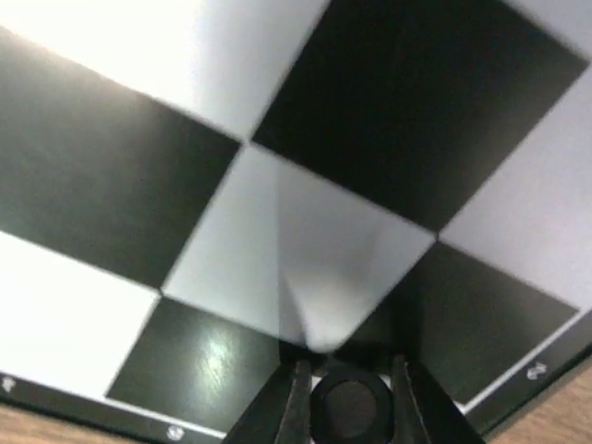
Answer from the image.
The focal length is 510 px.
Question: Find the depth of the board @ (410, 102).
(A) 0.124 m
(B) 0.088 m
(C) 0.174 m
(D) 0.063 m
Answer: (D)

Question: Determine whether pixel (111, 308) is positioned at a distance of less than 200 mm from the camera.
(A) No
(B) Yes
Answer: (B)

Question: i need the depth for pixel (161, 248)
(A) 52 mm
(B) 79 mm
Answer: (B)

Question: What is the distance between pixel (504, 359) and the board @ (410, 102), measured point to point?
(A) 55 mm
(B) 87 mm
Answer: (A)

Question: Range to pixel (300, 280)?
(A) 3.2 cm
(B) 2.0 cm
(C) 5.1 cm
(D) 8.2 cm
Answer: (D)

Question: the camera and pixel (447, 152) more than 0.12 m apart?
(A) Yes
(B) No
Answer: (B)

